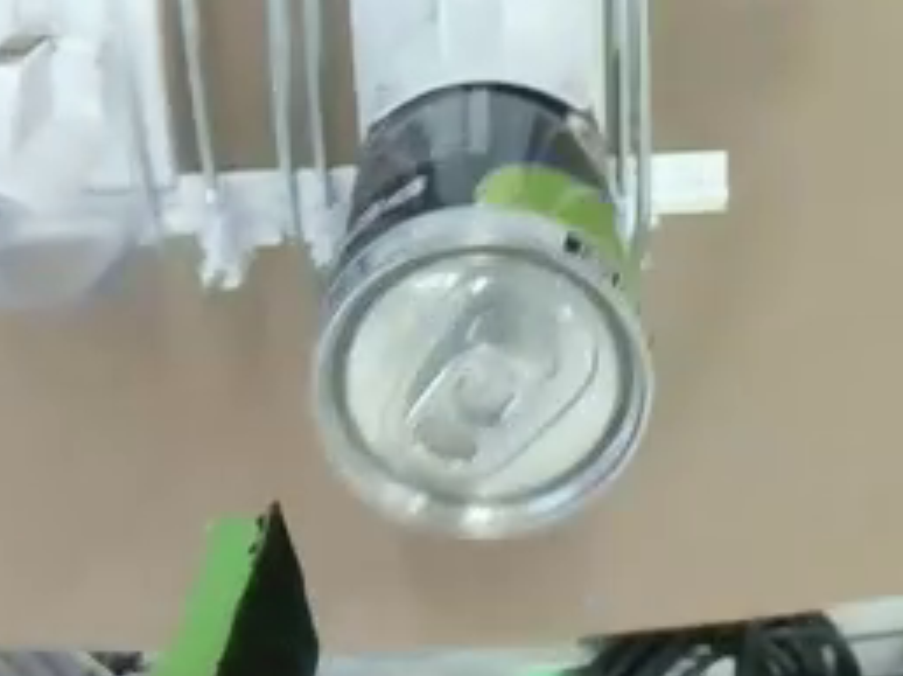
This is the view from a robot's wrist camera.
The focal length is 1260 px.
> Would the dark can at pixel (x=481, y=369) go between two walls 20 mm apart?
no
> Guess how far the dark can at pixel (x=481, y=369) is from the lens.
I'd estimate 19.9 cm.
